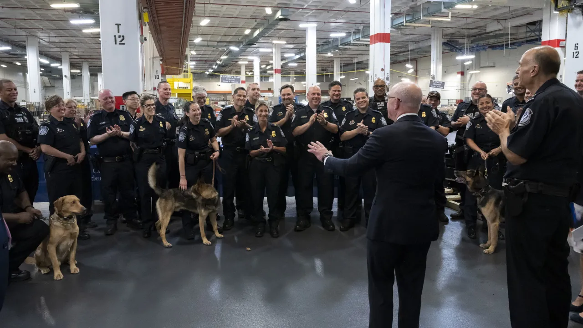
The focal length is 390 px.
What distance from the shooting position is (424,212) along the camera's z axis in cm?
222

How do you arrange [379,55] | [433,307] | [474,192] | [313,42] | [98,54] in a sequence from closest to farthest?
[433,307]
[474,192]
[379,55]
[313,42]
[98,54]

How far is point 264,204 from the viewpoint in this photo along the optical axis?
21.6ft

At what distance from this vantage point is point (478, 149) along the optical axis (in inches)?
190

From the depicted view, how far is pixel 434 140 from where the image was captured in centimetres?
222

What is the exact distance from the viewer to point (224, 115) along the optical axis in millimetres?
5258

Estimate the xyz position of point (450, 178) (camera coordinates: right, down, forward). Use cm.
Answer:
(243, 23, 591)

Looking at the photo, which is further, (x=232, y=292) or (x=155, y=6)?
(x=155, y=6)

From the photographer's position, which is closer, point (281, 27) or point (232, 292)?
point (232, 292)

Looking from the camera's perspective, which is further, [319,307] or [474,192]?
[474,192]

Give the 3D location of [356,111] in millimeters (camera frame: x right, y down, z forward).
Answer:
(844, -679, 5008)

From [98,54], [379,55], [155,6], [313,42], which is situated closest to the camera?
[155,6]

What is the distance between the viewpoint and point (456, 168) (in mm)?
5531

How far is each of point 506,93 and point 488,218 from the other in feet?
70.6

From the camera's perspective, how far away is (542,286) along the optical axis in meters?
2.25

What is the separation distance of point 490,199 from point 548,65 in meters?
2.50

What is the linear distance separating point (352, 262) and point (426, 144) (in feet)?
7.35

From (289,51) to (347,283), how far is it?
23968mm

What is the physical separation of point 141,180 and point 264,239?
5.66 feet

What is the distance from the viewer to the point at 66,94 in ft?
78.7

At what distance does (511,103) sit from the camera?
5090 mm

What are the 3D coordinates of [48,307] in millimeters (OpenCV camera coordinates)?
(-2005, 1184, 3207)

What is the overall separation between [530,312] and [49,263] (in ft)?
13.7
